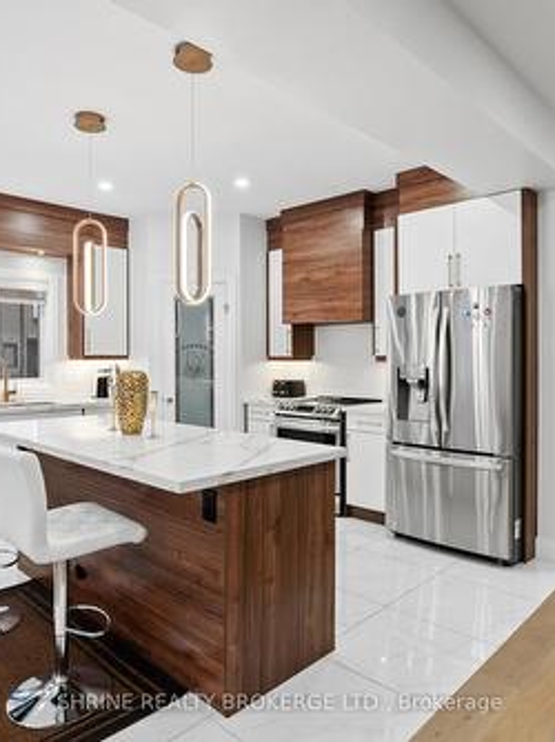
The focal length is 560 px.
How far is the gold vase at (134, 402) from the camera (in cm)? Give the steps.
Opposite edges: (132, 369), (132, 436)
Actual size ≈ 34.5 cm
Size in pixels = 436 − 369 = 67 px
Depth = focal length × actual size ÷ size in pixels = 560 × 34.5 ÷ 67 = 288.4 cm
